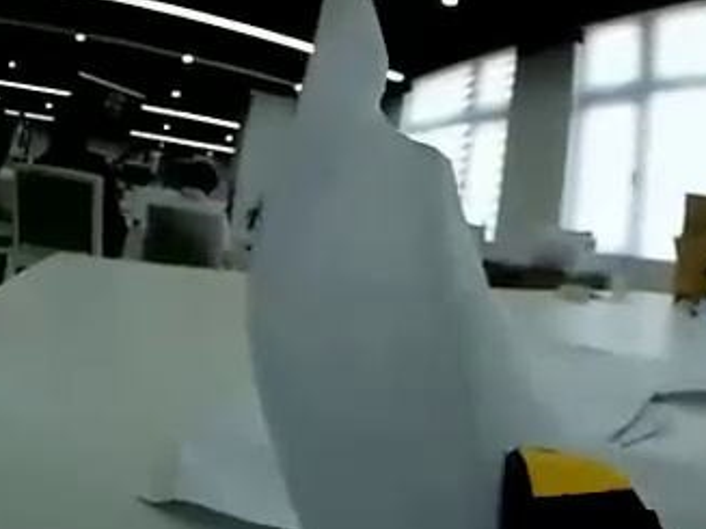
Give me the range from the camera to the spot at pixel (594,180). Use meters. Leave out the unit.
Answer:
2.732
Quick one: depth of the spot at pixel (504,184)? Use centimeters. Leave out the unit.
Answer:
347.2
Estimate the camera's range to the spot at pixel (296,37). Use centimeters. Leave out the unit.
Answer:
393.0
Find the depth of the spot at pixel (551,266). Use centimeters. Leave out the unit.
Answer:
254.5
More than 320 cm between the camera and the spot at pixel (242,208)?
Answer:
yes
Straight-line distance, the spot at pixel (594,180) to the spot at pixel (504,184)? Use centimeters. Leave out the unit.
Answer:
85.3
